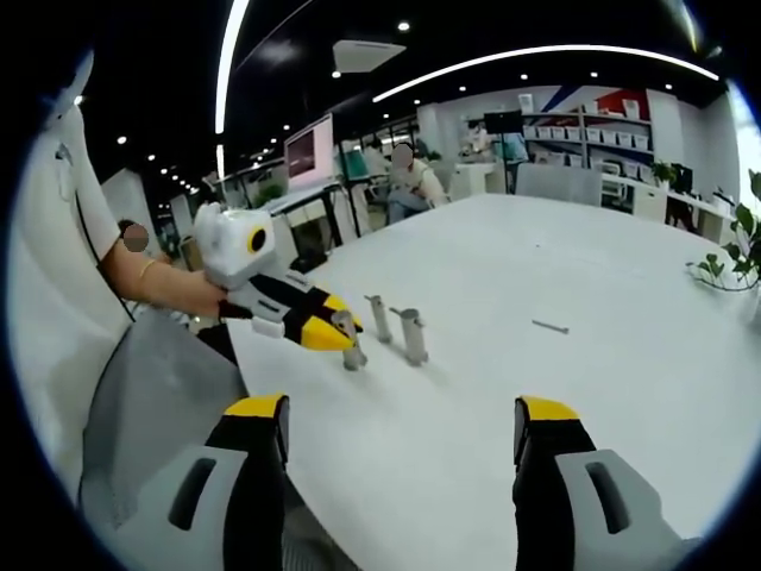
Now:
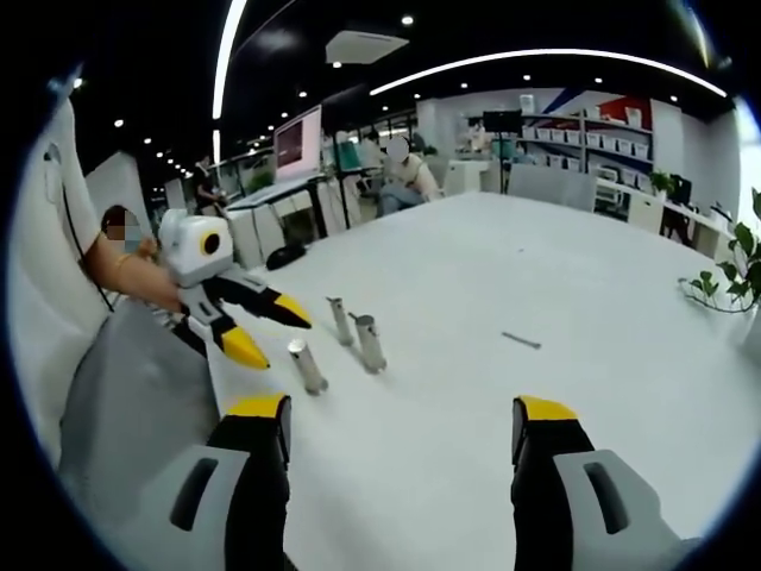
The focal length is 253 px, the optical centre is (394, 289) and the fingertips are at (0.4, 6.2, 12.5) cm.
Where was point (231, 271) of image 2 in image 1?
[274, 270]
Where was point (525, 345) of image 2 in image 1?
[554, 331]
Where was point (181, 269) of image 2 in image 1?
[225, 269]
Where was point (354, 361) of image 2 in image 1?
[395, 355]
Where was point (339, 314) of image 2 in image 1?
[379, 312]
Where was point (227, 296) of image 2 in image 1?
[275, 296]
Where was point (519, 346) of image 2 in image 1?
[547, 332]
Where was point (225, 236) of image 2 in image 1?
[270, 232]
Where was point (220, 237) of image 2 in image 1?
[266, 233]
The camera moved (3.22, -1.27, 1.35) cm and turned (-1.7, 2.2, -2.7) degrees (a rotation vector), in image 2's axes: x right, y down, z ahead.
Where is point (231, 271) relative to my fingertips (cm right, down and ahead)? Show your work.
Same point in image 1: (274, 270)
Lens distortion: too large to triangulate
Depth by eye ≈ 24.7 cm
Right of the camera ≈ -18.8 cm
Down from the camera ≈ -2.1 cm
Offset = (right, down, depth) − fingertips = (-18.8, -2.1, 24.7) − (0.4, 6.2, 12.5) = (-19.2, -8.3, 12.2) cm
Between the fingers? no
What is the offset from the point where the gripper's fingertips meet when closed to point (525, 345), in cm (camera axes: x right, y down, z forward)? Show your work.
Same point in image 1: (554, 331)
Lens distortion: too large to triangulate
Depth by eye ≈ 26.2 cm
Right of the camera ≈ 15.4 cm
Down from the camera ≈ 6.5 cm
Offset = (right, down, depth) − fingertips = (15.4, 6.5, 26.2) − (0.4, 6.2, 12.5) = (15.0, 0.3, 13.7) cm
Between the fingers? no
